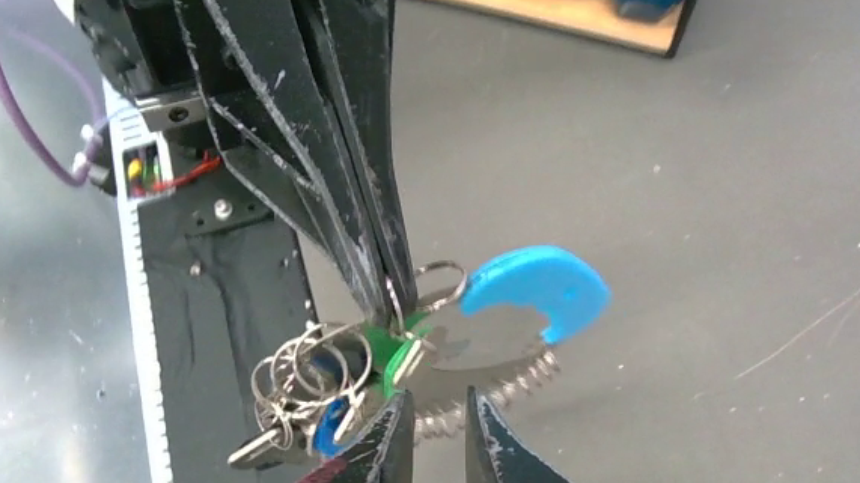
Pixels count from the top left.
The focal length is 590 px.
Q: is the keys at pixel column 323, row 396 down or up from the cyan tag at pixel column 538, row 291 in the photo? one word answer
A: down
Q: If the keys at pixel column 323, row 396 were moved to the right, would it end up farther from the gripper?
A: No.
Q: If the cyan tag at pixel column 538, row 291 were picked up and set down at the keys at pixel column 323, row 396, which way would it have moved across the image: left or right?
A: left
